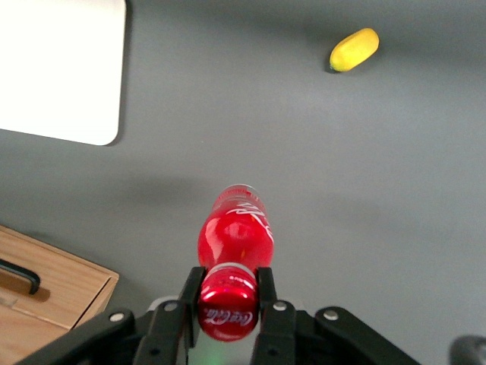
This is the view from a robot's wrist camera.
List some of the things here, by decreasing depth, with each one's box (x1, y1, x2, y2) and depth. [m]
wooden drawer box: [0, 226, 118, 365], 0.515 m
white board: [0, 0, 126, 145], 0.495 m

